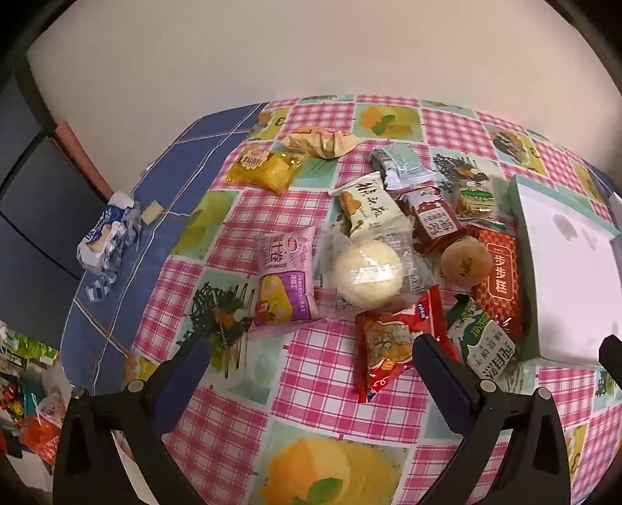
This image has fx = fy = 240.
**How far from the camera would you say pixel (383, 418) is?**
Approx. 0.154 metres

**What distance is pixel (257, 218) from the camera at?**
Approx. 0.278 metres

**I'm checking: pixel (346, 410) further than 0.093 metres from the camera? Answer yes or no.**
Yes

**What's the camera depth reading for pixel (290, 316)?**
Approx. 0.179 metres

